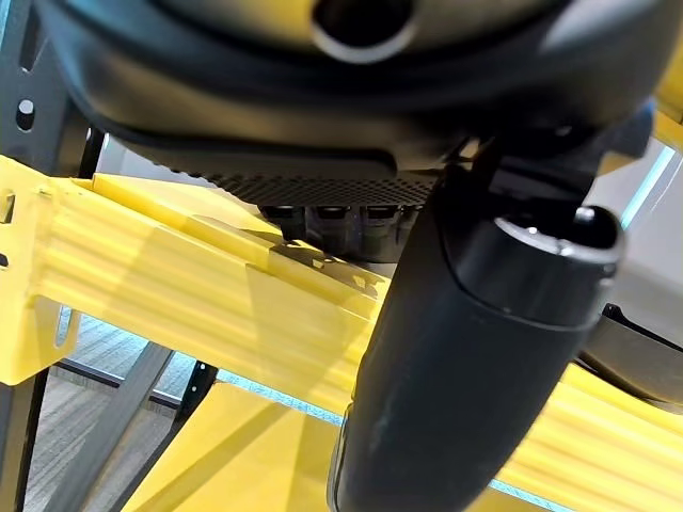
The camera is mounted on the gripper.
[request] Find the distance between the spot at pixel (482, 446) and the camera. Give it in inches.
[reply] approx. 2.8 in
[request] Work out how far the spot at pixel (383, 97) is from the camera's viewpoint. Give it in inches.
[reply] approx. 1.9 in
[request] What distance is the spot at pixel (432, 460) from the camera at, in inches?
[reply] approx. 2.9 in
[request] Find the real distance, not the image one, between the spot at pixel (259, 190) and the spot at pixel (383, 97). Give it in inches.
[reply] approx. 1.9 in
